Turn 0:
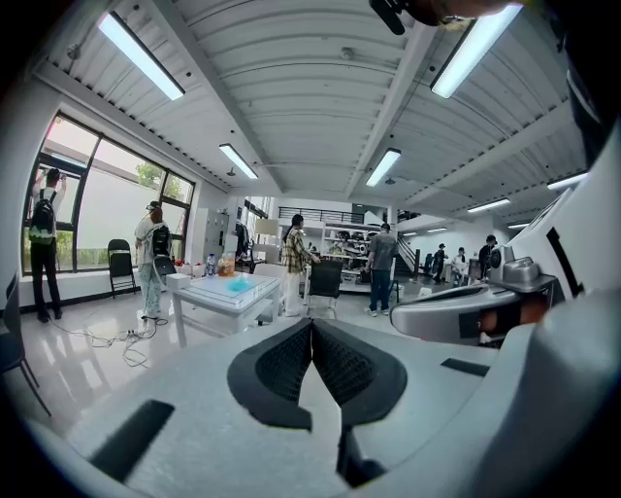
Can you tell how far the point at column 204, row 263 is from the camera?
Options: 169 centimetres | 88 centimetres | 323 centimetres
323 centimetres

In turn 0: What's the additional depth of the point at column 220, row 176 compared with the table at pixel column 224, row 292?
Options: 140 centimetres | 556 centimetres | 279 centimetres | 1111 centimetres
279 centimetres

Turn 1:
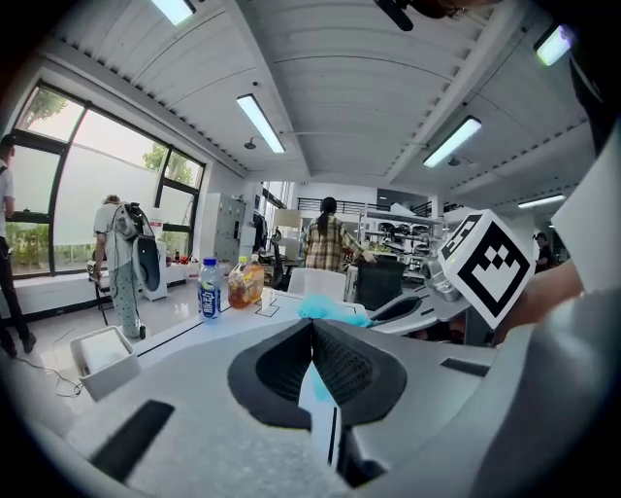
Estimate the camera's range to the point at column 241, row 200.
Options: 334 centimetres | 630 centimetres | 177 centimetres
334 centimetres

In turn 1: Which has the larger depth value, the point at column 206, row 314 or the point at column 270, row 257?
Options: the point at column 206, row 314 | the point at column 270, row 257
the point at column 270, row 257

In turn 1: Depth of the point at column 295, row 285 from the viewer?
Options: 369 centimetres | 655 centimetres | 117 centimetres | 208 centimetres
117 centimetres

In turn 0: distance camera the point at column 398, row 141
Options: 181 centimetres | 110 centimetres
181 centimetres

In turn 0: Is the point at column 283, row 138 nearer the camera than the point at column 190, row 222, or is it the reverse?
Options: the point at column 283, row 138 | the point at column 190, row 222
the point at column 283, row 138

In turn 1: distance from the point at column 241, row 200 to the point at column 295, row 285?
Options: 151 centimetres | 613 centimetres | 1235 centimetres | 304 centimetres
304 centimetres

